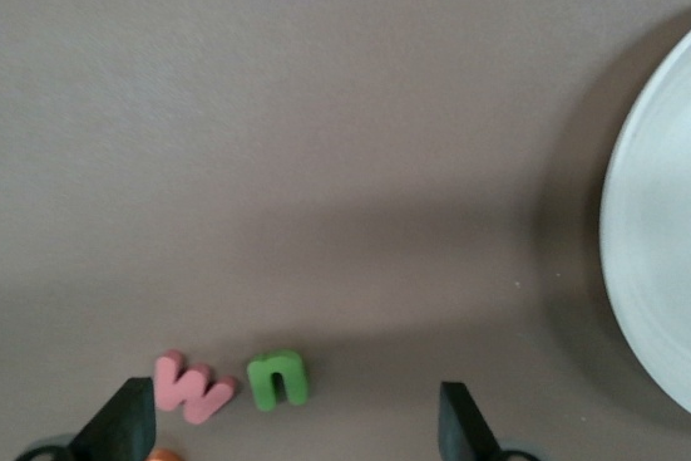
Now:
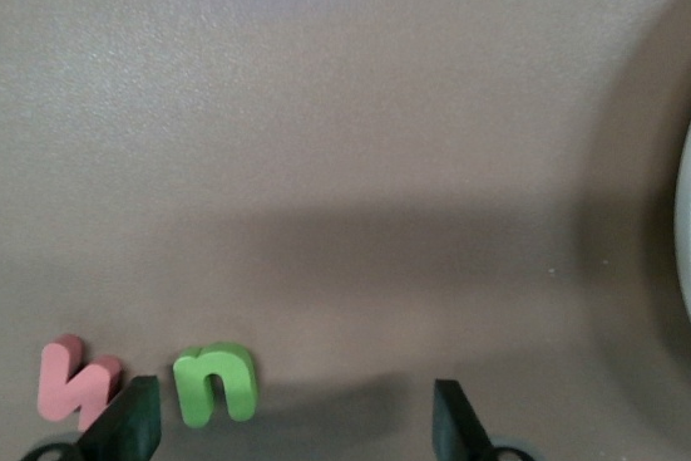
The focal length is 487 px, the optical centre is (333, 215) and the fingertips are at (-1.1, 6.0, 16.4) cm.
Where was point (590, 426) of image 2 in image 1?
[557, 396]
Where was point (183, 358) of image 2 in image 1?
[254, 362]
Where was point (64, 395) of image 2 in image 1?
[173, 392]
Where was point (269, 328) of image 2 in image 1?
[312, 326]
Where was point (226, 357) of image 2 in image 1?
[284, 360]
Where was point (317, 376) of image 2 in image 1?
[349, 367]
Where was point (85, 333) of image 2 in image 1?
[184, 347]
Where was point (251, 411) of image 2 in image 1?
[304, 397]
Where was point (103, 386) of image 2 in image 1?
[199, 387]
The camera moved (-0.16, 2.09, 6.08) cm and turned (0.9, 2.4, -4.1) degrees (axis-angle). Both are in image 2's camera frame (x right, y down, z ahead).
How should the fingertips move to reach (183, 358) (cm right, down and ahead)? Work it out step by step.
Same point in image 1: (254, 362)
Lens distortion: small
With the camera's turn undone = (254, 362) rotated by (-0.9, -2.4, 4.1) degrees = (222, 365)
Shift in x = 222 - 183 = 39 px
Pixels from centre = 222 - 333 = -111 px
Depth = (focal length × move right - pixels from centre × move ahead) / shift = (487 × (-0.16) - (-111) × 6.08) / 39 = (-77.92 - (-674.88)) / 39 = 596.96 / 39 = 15.3 cm
Right of the camera = (x - centre x) × depth / focal length = (183 - 333) × 15.3 / 487 = -4.7 cm
Down from the camera = (y - centre y) × depth / focal length = (358 - 215) × 15.3 / 487 = 4.5 cm
Offset = (right, down, depth) - fingertips = (-4.7, 4.5, 15.3) - (-1.1, 6.0, 16.4) = (-3.6, -1.5, -1.1) cm
Is that point where the fingertips would close? maybe
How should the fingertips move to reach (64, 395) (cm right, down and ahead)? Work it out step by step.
Same point in image 1: (173, 392)
Lens distortion: small
With the camera's turn undone = (173, 392) rotated by (-0.9, -2.4, 4.1) degrees = (136, 391)
Shift in x = 136 - 64 = 72 px
Pixels from centre = 136 - 333 = -197 px
Depth = (focal length × move right - pixels from centre × move ahead) / shift = (487 × (-0.16) - (-197) × 6.08) / 72 = (-77.92 - (-1197.76)) / 72 = 1119.84 / 72 = 15.6 cm
Right of the camera = (x - centre x) × depth / focal length = (64 - 333) × 15.6 / 487 = -8.6 cm
Down from the camera = (y - centre y) × depth / focal length = (395 - 215) × 15.6 / 487 = 5.8 cm
Offset = (right, down, depth) - fingertips = (-8.6, 5.8, 15.6) - (-1.1, 6.0, 16.4) = (-7.5, -0.2, -0.8) cm
Is that point where the fingertips would close? no
